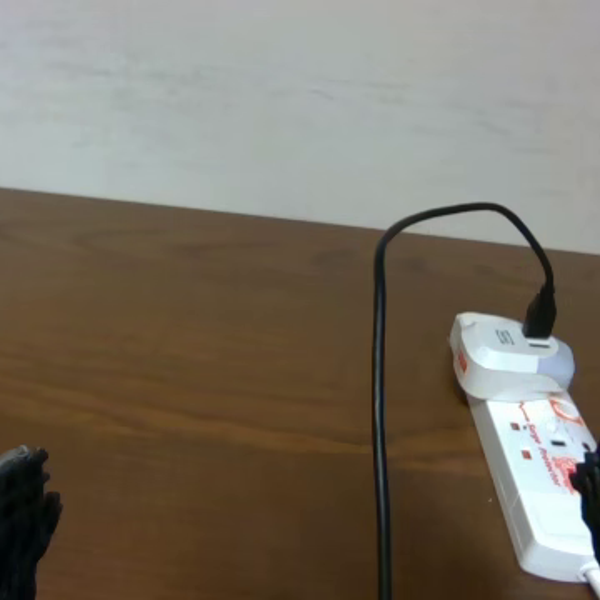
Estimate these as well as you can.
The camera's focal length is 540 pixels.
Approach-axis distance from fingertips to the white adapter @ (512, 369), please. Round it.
About 8 inches.

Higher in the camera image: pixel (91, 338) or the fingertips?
Pixel (91, 338).

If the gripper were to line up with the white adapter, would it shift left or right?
Right.

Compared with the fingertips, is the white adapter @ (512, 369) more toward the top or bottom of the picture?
Top.

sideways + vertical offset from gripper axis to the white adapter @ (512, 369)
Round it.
5 inches to the right, 4 inches down.

